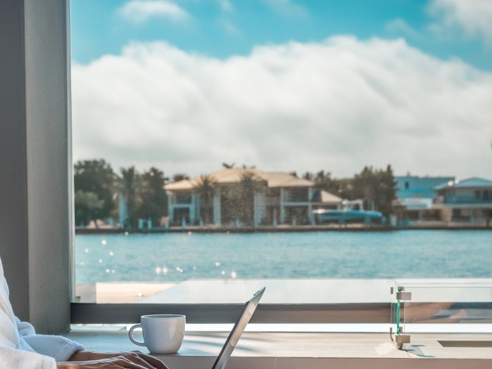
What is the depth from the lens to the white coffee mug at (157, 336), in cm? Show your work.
Edges: (128, 334), (183, 334)
Real span across the line of sight ≈ 17.4 cm
Span in the image = 183 − 128 = 55 px
Focal length ≈ 710 px
Depth = focal length × real span / span in the image = 710 × 17.4 / 55 = 224.6 cm
